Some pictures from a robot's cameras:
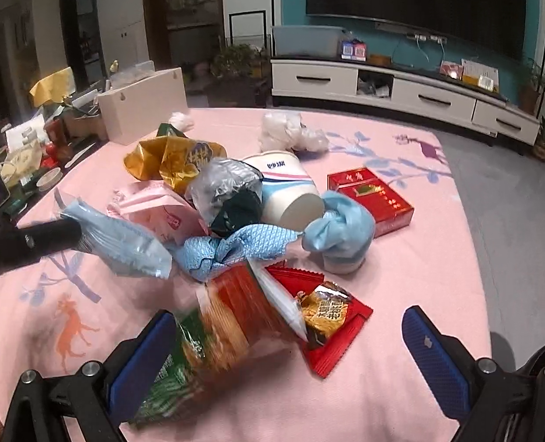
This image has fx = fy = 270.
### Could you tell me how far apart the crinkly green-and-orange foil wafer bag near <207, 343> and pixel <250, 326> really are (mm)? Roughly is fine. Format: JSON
{"estimate_mm": 24}

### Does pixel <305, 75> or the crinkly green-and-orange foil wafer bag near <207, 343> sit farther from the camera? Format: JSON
{"estimate": "pixel <305, 75>"}

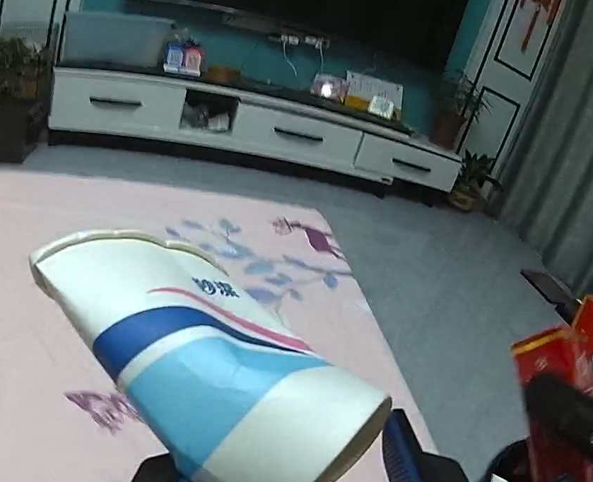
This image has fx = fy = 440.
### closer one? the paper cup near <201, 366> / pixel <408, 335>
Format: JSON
{"estimate": "paper cup near <201, 366>"}

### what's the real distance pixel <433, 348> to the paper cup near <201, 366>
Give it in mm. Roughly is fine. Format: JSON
{"estimate_mm": 1197}

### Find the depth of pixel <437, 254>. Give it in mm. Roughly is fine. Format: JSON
{"estimate_mm": 1797}

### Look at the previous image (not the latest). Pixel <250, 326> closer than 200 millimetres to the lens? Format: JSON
{"estimate": true}

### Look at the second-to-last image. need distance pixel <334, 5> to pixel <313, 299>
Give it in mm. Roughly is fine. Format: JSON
{"estimate_mm": 2055}

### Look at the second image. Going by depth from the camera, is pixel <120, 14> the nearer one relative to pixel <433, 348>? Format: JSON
{"estimate": false}

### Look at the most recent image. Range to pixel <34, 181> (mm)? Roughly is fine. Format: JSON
{"estimate_mm": 520}

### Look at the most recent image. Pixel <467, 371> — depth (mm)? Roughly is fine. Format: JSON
{"estimate_mm": 1125}

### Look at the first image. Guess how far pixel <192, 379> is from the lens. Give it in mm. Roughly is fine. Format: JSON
{"estimate_mm": 121}

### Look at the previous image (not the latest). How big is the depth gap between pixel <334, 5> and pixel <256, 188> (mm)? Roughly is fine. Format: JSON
{"estimate_mm": 1214}

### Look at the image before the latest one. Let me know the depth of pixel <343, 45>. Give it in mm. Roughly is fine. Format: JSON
{"estimate_mm": 1476}

